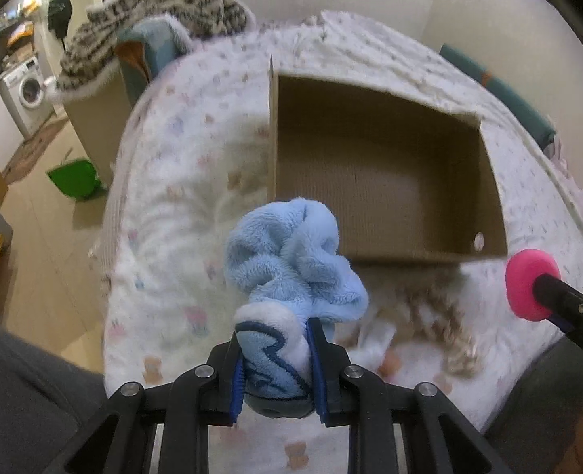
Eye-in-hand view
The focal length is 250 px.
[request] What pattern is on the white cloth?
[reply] small scattered pinkish-brown motifs
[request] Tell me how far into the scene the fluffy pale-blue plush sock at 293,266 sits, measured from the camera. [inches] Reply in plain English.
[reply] About 5 inches from the camera.
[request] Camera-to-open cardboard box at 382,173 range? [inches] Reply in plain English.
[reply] I'd say 13 inches.
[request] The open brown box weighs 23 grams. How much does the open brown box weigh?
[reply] 23 grams
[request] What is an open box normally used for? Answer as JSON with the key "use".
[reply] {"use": "holding or storing things"}
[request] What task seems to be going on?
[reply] picking up a fluffy blue item
